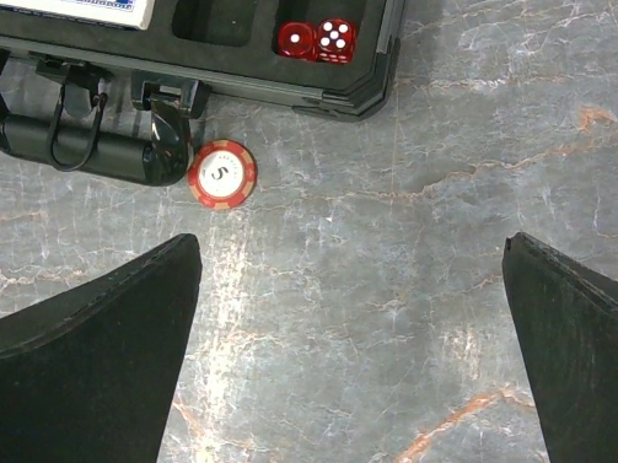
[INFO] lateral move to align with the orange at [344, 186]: Can't see any orange.
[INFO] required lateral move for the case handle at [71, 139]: Left.
